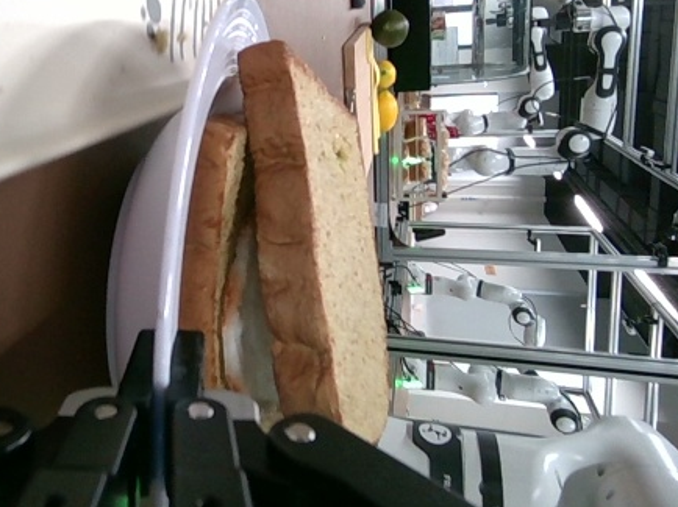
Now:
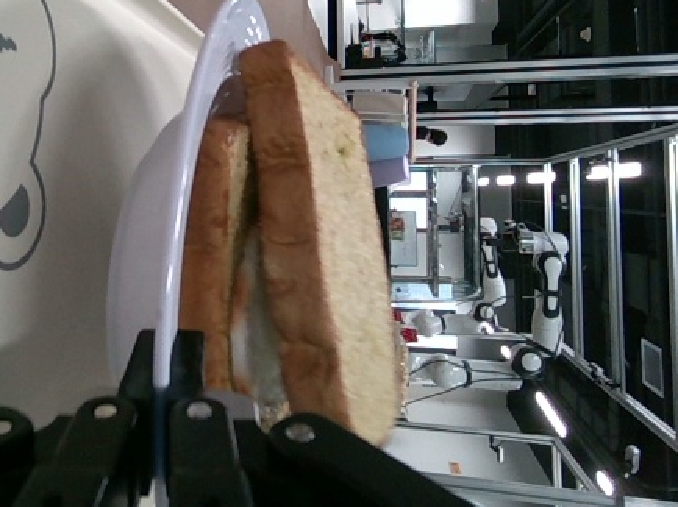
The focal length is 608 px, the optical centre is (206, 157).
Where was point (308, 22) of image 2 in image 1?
out of view
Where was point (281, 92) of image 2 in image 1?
moved
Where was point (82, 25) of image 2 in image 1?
out of view
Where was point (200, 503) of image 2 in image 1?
on the gripper
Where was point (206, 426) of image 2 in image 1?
on the gripper
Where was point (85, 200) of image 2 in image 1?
out of view
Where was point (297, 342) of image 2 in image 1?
moved
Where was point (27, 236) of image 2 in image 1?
out of view
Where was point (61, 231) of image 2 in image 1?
out of view
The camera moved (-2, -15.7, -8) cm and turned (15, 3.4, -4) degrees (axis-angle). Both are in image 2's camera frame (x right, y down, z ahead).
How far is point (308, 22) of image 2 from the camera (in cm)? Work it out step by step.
Same point in image 1: out of view, so can't triangulate
Depth ≈ 95.3 cm
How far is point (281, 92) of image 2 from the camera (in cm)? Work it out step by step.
Same point in image 1: it moved, so can't triangulate
Depth ≈ 20.8 cm
